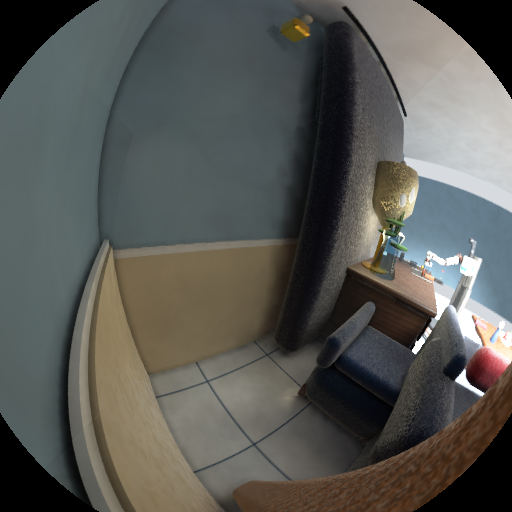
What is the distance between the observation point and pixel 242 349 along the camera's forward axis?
1.377 metres

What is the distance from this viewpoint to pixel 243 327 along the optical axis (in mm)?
1336

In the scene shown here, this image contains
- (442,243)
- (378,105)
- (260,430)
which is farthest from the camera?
(442,243)

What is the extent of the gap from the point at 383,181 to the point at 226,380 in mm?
1875

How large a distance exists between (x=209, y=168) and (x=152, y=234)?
403 mm

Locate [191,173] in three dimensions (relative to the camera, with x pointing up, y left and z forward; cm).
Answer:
(37.3, 29.2, 72.5)

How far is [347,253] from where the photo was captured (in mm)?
1209

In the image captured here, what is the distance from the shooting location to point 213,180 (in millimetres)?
802

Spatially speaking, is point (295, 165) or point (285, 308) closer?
point (295, 165)

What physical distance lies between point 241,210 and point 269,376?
1177 mm

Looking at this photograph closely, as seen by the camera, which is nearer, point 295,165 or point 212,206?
point 212,206

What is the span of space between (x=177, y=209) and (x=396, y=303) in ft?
4.943

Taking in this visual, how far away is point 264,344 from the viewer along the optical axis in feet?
4.815

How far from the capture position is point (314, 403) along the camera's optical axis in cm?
86.3

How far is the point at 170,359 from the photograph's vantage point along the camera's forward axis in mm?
1006

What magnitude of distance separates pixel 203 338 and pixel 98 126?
1287 millimetres

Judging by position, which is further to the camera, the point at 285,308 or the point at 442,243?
the point at 442,243

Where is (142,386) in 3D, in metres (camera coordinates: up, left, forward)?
(-0.557, 0.484, 0.522)

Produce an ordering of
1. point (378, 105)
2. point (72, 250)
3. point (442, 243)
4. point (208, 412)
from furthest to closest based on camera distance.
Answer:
point (442, 243), point (378, 105), point (208, 412), point (72, 250)

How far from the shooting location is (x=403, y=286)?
1069 millimetres

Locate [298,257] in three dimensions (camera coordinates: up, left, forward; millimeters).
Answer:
(-10, -280, 1170)

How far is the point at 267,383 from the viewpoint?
108.2cm

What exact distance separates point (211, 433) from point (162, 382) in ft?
1.590
